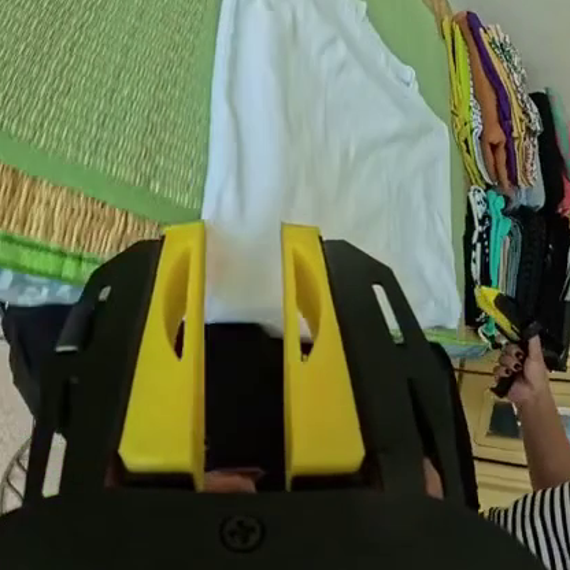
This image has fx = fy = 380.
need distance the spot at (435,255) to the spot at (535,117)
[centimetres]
62.1cm
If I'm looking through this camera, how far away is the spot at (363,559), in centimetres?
4.9cm
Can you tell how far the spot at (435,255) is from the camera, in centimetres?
69.0cm
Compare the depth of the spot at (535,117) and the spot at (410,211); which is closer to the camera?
the spot at (410,211)
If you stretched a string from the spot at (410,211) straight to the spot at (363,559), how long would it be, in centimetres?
60.6cm
